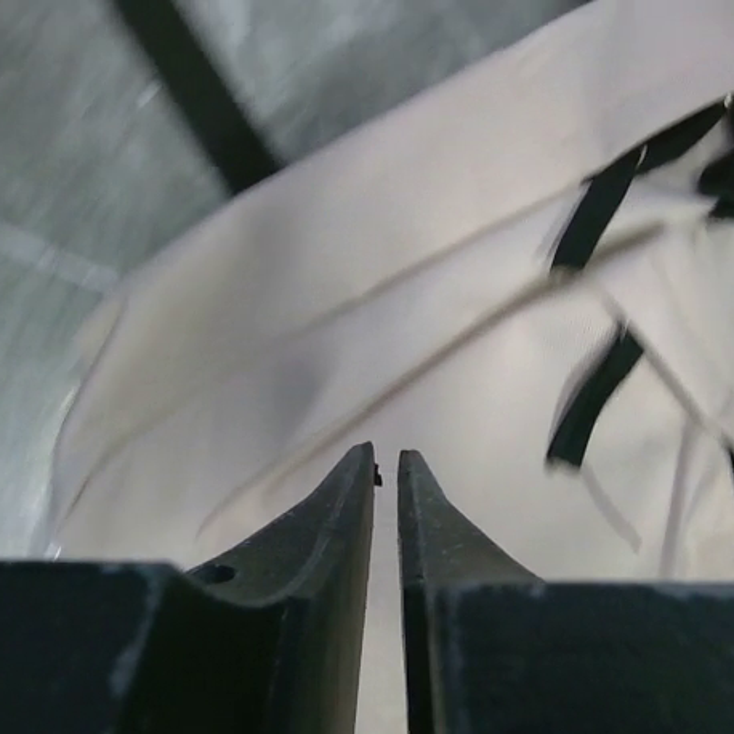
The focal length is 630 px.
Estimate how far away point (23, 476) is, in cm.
22.6
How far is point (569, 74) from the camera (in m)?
0.219
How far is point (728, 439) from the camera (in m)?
0.263
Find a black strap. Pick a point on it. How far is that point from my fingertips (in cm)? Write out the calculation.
Where the fingertips would meet: pixel (386, 463), depth ≈ 14.9 cm
Black strap: pixel (218, 124), depth ≈ 24.0 cm
Forward = object depth - fingertip depth = 24.0 - 14.9 = 9.1 cm
Right of the fingertips ≈ -6.8 cm
Down from the fingertips ≈ -12.0 cm
Straight-line distance = √(forward² + right² + down²) = √(9.1² + (-6.8)² + (-12.0)²) = 16.5 cm
